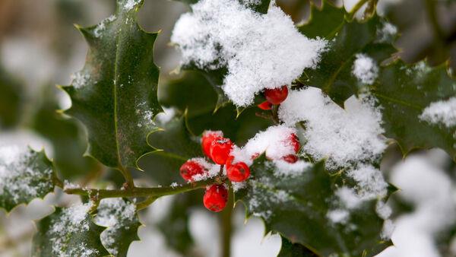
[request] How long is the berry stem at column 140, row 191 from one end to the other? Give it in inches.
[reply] 2.0 inches.
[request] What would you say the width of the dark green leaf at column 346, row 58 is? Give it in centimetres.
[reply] 3.0 centimetres.
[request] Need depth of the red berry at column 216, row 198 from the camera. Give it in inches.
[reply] 10.0 inches.
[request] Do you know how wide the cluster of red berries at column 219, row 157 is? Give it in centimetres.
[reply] 2.2 centimetres.
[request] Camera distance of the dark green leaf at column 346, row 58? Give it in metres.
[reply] 0.255 metres.
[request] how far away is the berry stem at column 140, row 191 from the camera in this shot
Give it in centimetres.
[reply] 26.5 centimetres.
